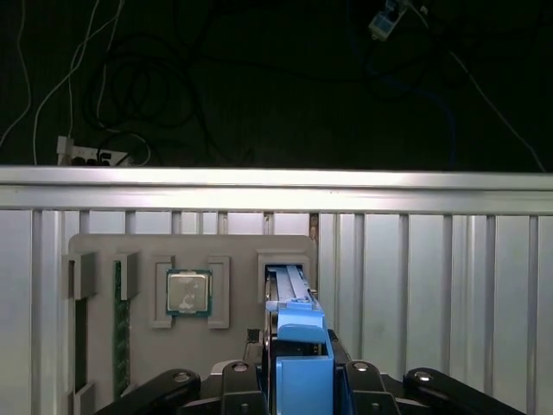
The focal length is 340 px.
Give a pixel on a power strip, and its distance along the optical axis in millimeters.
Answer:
(91,157), 1109 millimeters

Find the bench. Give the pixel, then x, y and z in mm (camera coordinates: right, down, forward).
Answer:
(431, 294), at (137, 73, 300)

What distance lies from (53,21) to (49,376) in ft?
4.118

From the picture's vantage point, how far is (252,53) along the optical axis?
110.4 cm

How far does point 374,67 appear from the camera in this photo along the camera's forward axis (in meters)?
1.113

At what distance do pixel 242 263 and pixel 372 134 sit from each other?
94.8cm

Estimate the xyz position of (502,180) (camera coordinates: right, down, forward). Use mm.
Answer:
(200, -28, 299)

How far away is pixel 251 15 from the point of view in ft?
3.604

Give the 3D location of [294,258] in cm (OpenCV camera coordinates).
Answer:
(1.4, 3.7, 27.1)

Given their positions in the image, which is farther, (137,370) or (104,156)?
(104,156)

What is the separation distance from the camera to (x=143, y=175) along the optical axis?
11.51 inches

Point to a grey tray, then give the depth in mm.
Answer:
(174,245), 284 mm

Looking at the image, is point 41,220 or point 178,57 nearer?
point 41,220

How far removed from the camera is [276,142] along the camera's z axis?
3.652 ft

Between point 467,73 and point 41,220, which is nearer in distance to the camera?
point 41,220

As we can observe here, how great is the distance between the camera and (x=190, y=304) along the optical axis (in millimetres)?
275

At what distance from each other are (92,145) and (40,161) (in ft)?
0.609

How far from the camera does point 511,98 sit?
3.692ft

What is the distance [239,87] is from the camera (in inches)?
43.61

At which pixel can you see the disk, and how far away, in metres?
(289,284), 0.195 metres

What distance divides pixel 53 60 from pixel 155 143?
445mm
